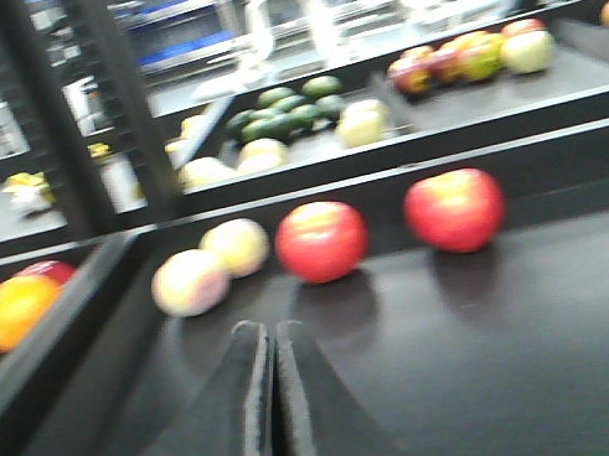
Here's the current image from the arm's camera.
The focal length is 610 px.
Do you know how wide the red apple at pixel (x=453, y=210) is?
I'd say 104 mm.
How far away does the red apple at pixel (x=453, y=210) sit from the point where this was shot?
Approximately 660 mm.
